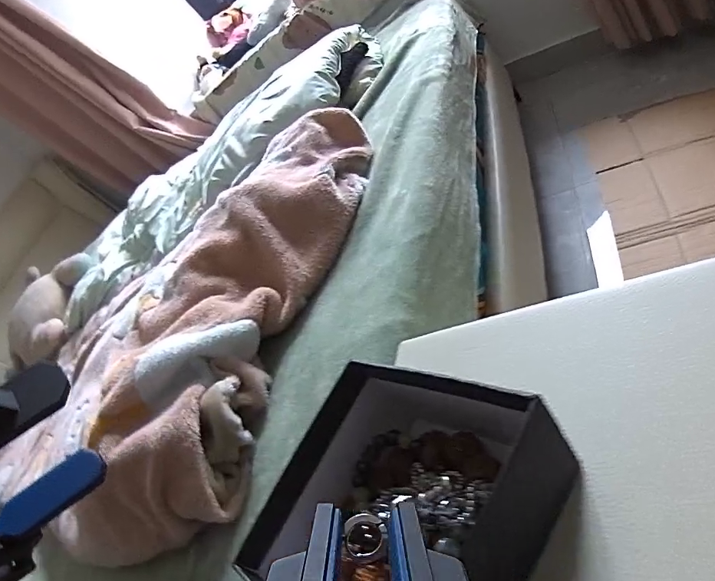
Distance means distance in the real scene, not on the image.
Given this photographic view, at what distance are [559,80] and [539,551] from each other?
1582mm

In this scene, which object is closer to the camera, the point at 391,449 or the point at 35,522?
the point at 35,522

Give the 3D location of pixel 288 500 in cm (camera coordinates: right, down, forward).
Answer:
(-3.2, 9.4, 19.8)

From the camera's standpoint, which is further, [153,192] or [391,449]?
[153,192]

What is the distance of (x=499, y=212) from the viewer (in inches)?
25.52

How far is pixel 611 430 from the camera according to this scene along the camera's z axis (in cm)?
17.7

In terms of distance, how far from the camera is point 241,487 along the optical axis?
0.309 meters

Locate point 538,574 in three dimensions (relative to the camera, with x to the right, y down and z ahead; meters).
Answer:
(0.074, 0.110, 0.154)

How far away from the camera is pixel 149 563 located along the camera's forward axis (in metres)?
0.328

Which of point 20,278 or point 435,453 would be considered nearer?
point 435,453

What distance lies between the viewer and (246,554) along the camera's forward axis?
7.27 inches

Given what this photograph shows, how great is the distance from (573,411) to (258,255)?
12.94 inches

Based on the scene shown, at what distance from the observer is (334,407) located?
217mm

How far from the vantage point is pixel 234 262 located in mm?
457

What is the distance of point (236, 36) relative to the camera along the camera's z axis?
218.7 cm

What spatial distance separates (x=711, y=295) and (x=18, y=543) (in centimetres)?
34.3

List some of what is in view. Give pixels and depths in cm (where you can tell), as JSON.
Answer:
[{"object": "jewelry box", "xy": [538, 484], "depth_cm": 15.0}, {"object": "ring", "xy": [361, 534]}]

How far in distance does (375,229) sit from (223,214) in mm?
173
